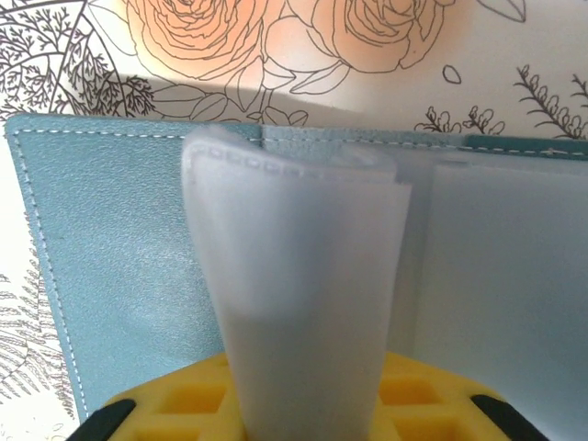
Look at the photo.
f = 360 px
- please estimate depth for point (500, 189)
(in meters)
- about 0.076 m
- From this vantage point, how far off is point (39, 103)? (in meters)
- about 0.096 m
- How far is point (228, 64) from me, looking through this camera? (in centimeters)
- about 8.4 cm
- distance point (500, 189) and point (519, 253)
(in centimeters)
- about 1.5 cm
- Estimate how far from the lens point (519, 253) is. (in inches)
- about 3.1 in
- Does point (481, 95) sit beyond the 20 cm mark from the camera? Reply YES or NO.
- NO
